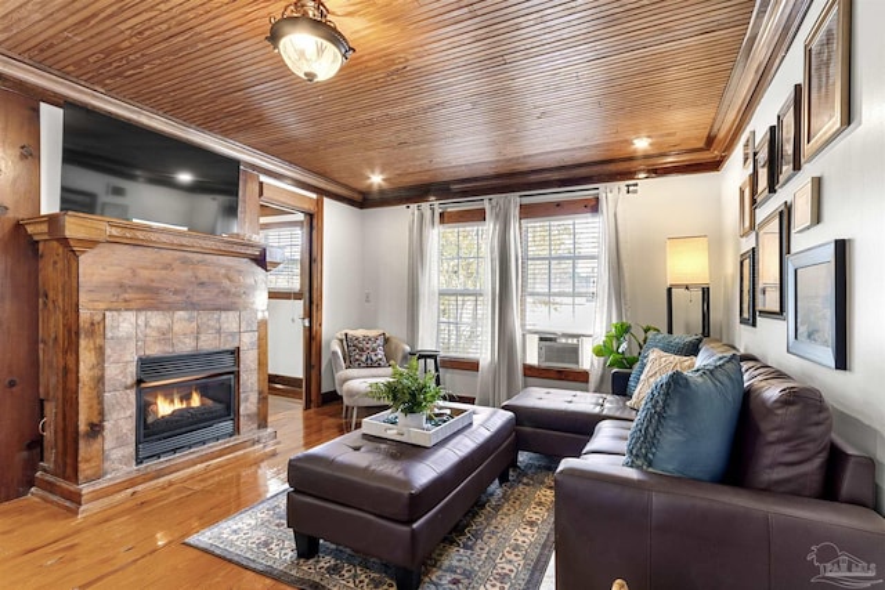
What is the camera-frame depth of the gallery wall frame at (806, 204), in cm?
179.1
